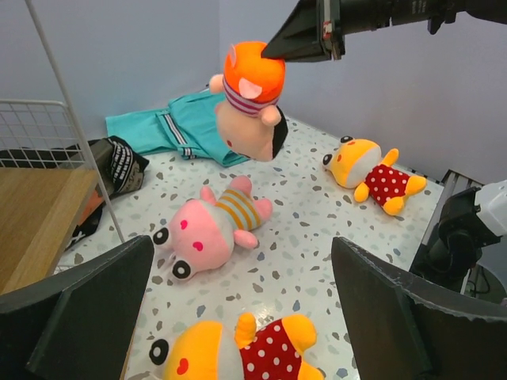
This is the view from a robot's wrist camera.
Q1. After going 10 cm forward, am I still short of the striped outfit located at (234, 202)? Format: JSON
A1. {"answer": true}

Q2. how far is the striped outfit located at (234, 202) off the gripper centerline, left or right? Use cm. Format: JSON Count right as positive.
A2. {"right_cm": -3}

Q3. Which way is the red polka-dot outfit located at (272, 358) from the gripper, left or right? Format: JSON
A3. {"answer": "right"}

